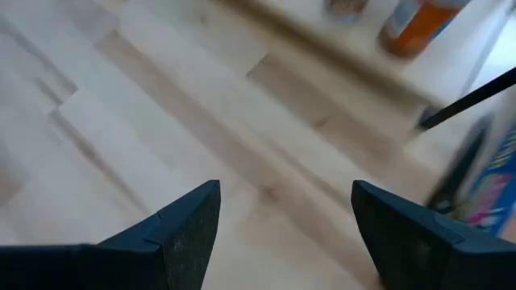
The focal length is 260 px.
hand move to the orange-labelled spice jar at 422,17: 11.2 centimetres right, then 7.9 centimetres up, then 12.7 centimetres forward
